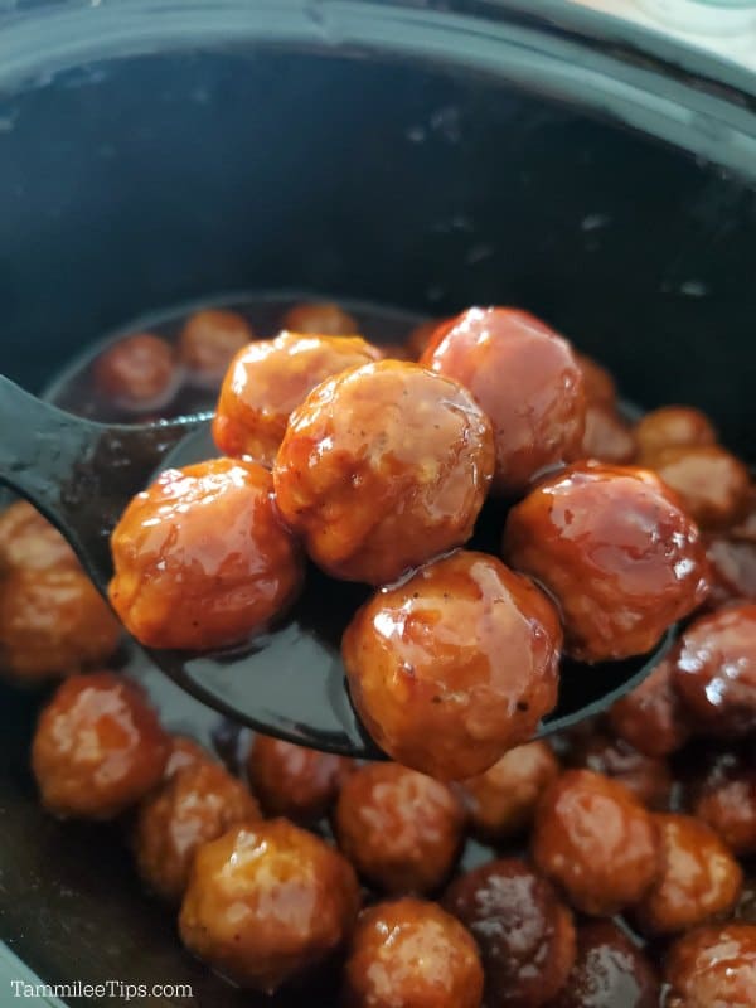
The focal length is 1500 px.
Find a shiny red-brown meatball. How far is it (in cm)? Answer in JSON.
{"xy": [452, 664], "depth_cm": 18.5}
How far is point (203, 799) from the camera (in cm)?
23.7
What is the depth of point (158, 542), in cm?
19.9
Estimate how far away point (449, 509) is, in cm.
19.0
